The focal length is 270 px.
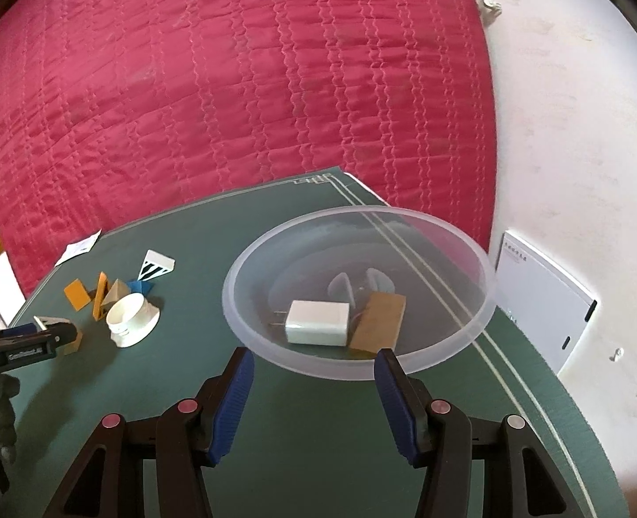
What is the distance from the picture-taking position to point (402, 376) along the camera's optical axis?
0.089 m

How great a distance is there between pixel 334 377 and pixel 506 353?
5.23 inches

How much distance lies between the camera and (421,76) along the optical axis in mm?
541

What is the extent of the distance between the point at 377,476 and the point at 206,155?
64.8cm

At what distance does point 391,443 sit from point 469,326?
0.083 m

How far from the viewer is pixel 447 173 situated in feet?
2.198

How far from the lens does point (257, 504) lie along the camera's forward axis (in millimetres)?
99

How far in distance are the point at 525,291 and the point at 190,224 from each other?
0.913m

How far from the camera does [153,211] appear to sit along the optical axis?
0.587 metres

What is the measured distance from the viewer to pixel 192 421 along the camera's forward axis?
6.4 cm

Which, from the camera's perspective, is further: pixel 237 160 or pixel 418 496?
pixel 237 160

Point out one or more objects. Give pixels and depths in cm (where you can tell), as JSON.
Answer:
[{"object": "white flat box", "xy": [541, 301], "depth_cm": 59.4}, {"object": "white charger", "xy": [318, 323], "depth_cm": 18.3}, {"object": "clear bowl", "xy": [466, 252]}, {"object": "tan block", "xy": [378, 328], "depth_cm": 17.9}]

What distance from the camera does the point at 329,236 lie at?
12.16 inches

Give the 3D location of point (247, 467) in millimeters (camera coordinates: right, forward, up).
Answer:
(-41, 118, -118)

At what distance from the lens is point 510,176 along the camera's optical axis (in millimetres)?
655

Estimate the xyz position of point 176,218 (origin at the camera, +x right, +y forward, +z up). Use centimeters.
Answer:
(-29.6, 51.5, 9.0)

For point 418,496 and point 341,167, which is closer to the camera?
point 418,496

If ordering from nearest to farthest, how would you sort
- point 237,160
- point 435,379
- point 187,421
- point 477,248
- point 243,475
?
point 187,421
point 243,475
point 435,379
point 477,248
point 237,160
